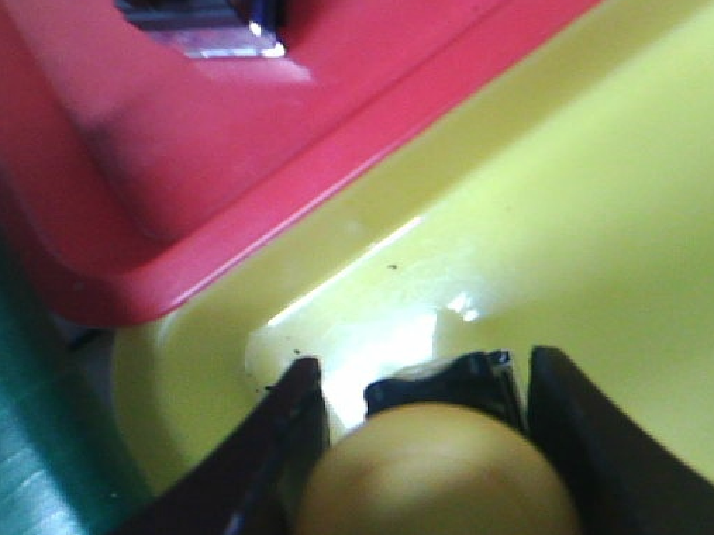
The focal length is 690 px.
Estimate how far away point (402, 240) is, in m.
0.20
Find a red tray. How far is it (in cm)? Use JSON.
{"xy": [397, 54], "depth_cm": 20.8}
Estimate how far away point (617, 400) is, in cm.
19.1
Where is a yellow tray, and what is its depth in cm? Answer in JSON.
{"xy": [679, 248], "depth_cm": 19.2}
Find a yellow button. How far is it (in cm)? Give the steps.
Position in the image: (440, 496)
Endpoints: (307, 487), (565, 487)
Size in pixels = 565 - 307 = 258 px
True size ≈ 3.2 cm
Distance = focal length * true size / size in pixels = 690 * 3.2 / 258 = 8.6 cm
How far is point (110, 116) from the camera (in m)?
0.22
